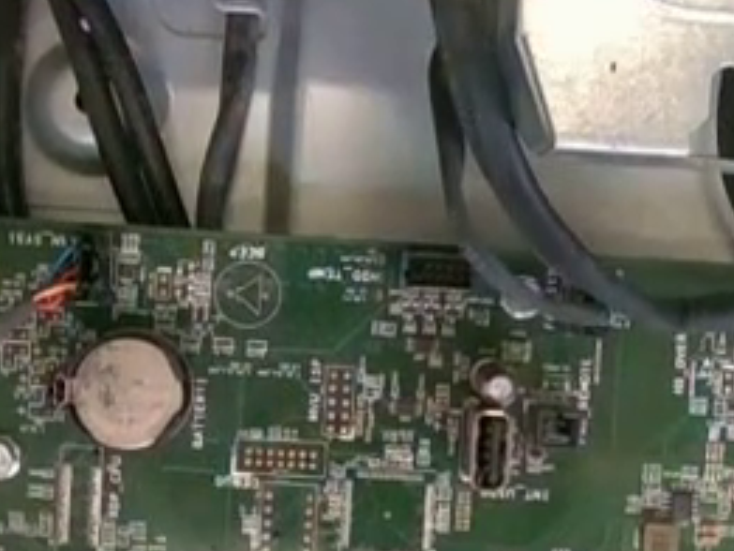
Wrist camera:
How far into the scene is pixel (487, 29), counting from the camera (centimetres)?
13.6 centimetres

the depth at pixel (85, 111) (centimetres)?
21.5 centimetres

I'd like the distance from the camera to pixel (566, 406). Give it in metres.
0.208 metres

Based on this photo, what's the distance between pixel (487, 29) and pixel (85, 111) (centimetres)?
10.5 centimetres

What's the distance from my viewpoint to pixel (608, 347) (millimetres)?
209 millimetres

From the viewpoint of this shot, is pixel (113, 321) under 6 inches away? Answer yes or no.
no

